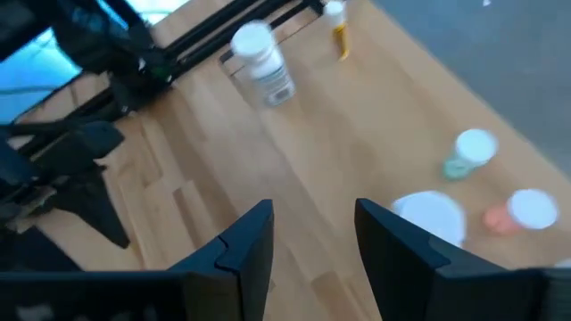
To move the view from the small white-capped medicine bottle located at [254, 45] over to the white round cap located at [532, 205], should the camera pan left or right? Right
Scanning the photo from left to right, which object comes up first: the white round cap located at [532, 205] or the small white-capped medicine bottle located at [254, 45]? The small white-capped medicine bottle
